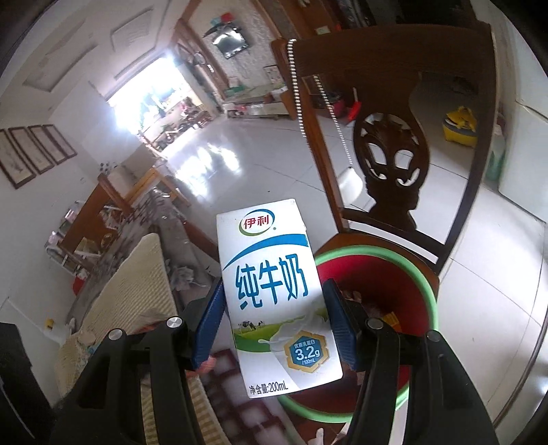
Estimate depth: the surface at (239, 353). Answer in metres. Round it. 0.09m
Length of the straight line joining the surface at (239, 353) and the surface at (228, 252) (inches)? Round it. 2in
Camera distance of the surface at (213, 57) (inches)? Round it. 108in
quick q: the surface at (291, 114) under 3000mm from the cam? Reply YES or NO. YES
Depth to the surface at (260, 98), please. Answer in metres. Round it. 2.43m
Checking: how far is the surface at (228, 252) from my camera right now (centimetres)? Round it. 12cm
